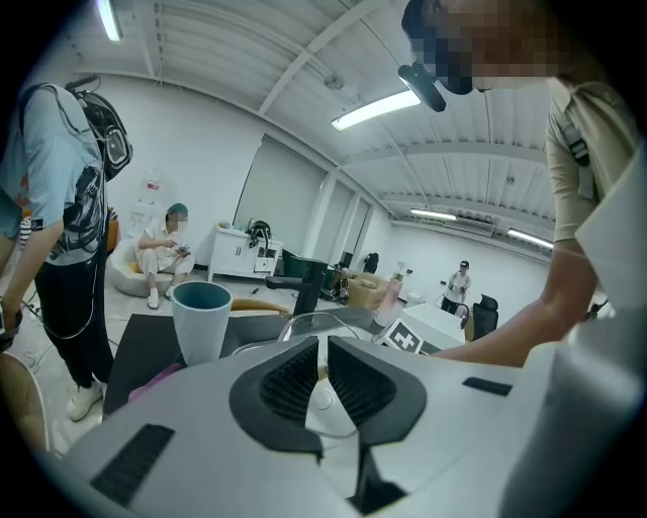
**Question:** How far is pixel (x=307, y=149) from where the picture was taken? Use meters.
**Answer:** 2.654m.

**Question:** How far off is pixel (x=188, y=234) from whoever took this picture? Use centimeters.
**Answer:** 187.6cm.

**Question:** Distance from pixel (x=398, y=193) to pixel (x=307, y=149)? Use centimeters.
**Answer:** 249.7cm.

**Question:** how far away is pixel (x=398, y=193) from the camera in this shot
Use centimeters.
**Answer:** 352.0cm.

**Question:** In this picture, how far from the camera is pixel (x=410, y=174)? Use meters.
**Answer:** 2.546m.

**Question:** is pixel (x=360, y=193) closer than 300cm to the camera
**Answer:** No.

